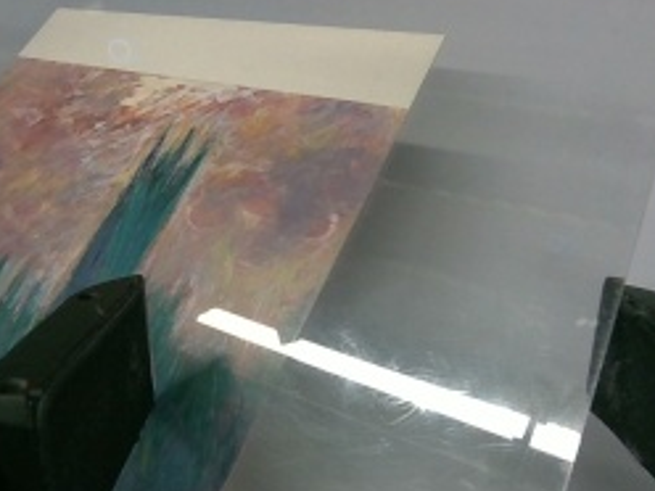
> Checking: how far is the surface at (500, 154) from my camera right now? Roughly is fine. Tell me briefly.
Somewhere near 95 mm.
> how far away is the surface at (67, 101) from the camera in this shot
Roughly is fine. Tell me briefly.
155 mm or so.
> is the surface at (54, 164) more distant from the lens than the surface at (54, 296)
True or false?
true
